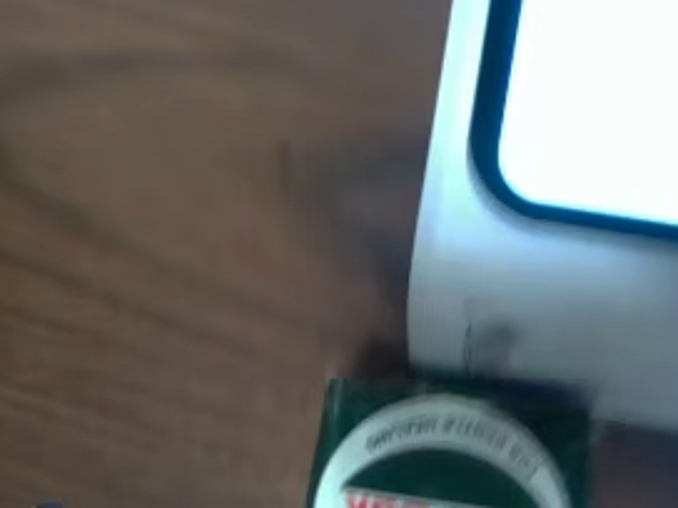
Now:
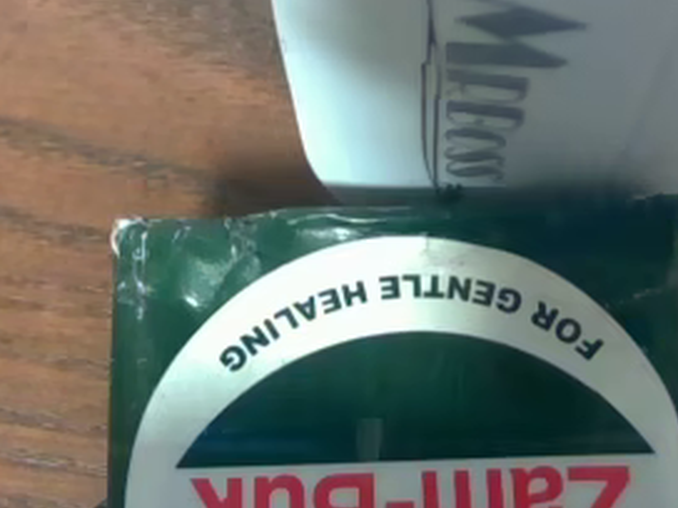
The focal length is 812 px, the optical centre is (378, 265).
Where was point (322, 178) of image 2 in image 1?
[412, 358]
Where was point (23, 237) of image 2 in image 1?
[254, 364]
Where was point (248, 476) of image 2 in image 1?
[372, 497]
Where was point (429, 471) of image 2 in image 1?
[450, 505]
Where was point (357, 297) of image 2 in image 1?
[427, 425]
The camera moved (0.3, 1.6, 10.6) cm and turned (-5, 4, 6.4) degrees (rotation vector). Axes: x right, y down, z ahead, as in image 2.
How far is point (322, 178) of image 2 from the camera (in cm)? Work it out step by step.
In image 1: (412, 358)
Lens distortion: small
Without the rotation = (412, 358) rotated by (5, -4, -6.4) degrees = (361, 286)
Disparity in y = 286 − 178 = 108 px
Pixels from centre = 286 − 265 = 21 px
Depth = (focal length × move down − pixels from centre × move ahead) ÷ disparity = (812 × 1.6 − 21 × 10.6) ÷ 108 = (1299.2 − 222.6) ÷ 108 = 1076.6 ÷ 108 = 10.0 cm
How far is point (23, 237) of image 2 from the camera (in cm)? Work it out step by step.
In image 1: (254, 364)
Lens distortion: small
Without the rotation = (254, 364) rotated by (5, -4, -6.4) degrees = (205, 310)
Disparity in x = 205 − 23 = 182 px
Pixels from centre = 205 − 378 = -173 px
Depth = (focal length × move right − pixels from centre × move ahead) ÷ disparity = (812 × 0.3 − (-173) × 10.6) ÷ 182 = (243.6 − (-1833.8)) ÷ 182 = 2077.4 ÷ 182 = 11.4 cm
